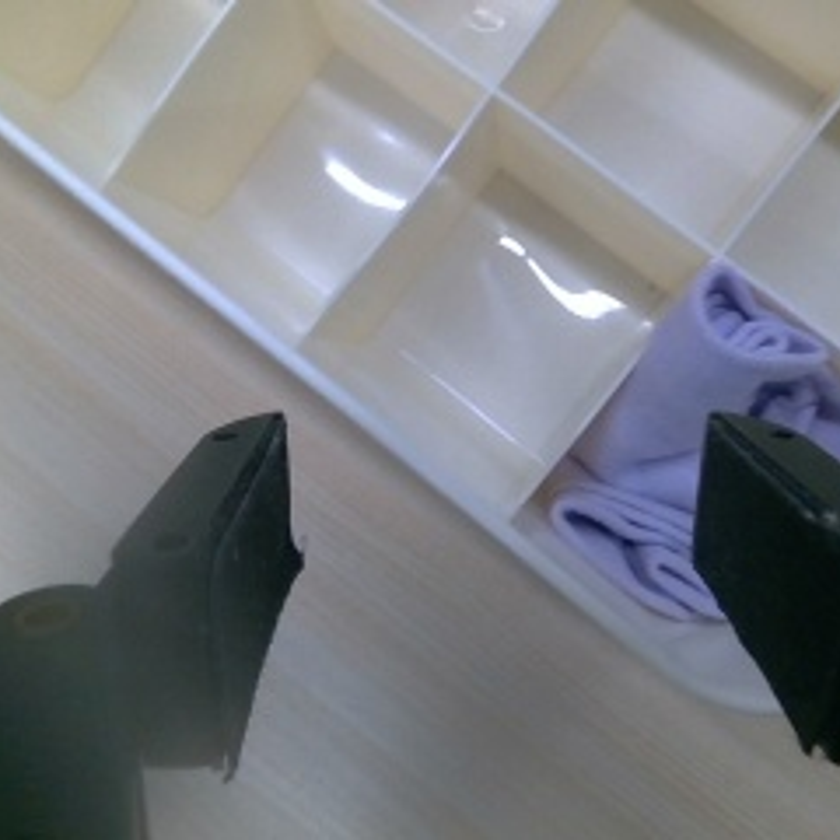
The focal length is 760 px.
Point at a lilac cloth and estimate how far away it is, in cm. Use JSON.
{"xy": [726, 358], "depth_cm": 14.0}
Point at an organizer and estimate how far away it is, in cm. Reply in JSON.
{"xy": [439, 183], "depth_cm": 16.5}
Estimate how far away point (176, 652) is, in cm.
6.9
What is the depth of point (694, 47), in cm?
19.6
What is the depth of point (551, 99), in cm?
19.7
